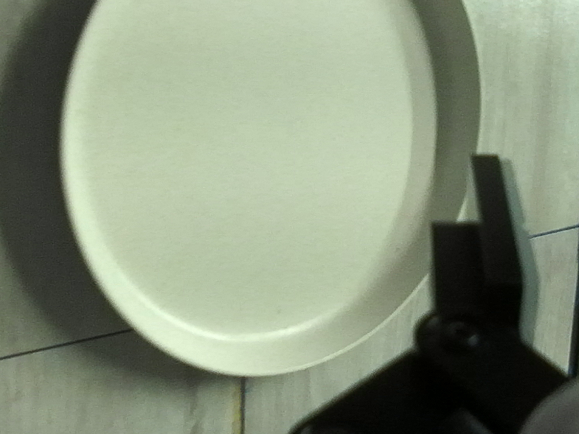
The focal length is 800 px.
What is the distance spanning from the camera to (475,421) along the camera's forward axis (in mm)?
96

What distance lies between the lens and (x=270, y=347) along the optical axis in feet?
1.446

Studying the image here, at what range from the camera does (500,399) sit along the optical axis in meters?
0.093

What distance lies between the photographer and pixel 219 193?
0.413 m

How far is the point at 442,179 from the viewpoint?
48.9 cm

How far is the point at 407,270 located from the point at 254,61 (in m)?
0.162

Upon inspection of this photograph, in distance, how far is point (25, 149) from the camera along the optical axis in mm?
360

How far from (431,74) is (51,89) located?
221 millimetres

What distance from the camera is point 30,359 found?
380 millimetres

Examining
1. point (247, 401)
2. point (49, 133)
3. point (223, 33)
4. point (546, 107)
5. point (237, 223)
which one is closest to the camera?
point (49, 133)

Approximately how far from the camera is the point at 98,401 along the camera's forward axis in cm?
40.2

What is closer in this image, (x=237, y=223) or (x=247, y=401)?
(x=237, y=223)

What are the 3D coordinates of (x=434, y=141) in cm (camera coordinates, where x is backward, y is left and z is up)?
(-48.6, -9.0, 4.7)

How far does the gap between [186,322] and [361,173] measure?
13.0 cm

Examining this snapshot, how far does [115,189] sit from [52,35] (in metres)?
0.072

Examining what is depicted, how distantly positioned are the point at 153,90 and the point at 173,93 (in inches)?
0.41

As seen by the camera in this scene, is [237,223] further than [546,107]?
No

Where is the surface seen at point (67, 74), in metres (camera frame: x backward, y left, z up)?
(-0.363, 0.095, 0.063)

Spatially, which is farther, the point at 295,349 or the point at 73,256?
the point at 295,349

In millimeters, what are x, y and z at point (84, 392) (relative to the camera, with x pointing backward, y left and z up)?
(-397, 94, -82)

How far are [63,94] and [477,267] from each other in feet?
0.923

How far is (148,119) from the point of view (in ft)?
1.255

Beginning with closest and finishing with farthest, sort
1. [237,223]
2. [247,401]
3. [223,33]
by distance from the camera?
[223,33], [237,223], [247,401]
